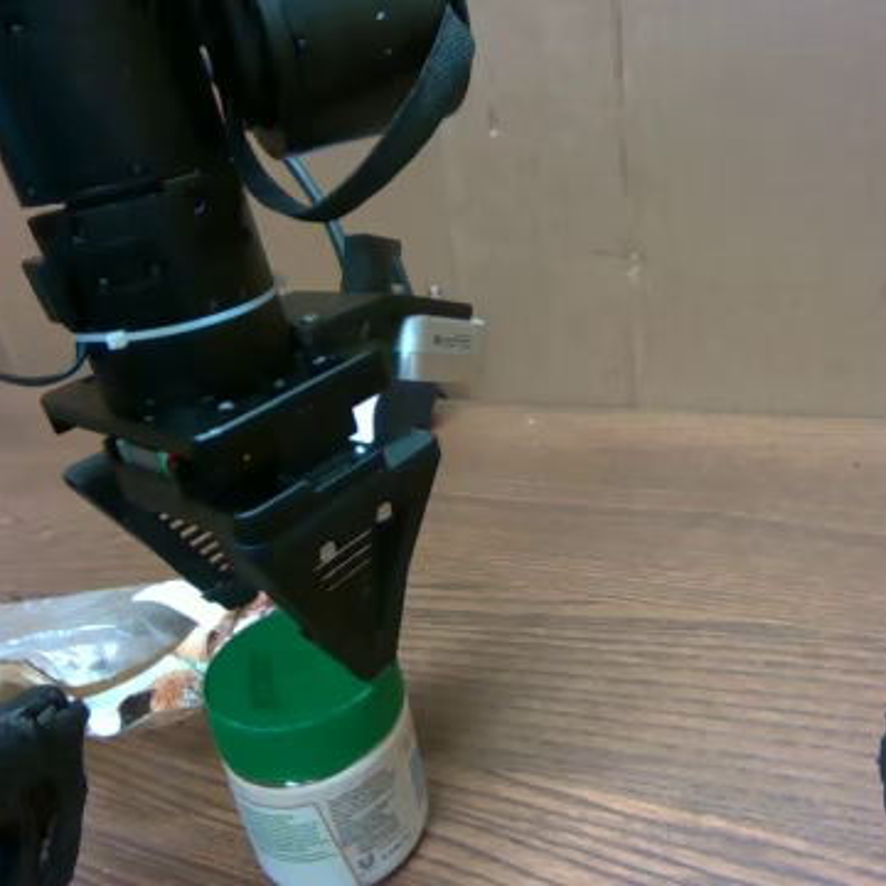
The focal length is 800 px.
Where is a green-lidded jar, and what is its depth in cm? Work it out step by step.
Position in the image: (316, 737)
Edges: (226, 769), (411, 728)
Apparent span = √((411 − 226)² + (769 − 728)²) = 189 px
True span ≈ 6.1 cm
Depth = focal length × true span / apparent span = 800 × 6.1 / 189 = 25.8 cm
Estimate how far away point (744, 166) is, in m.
0.55
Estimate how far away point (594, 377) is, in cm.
65.7
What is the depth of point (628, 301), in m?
0.62
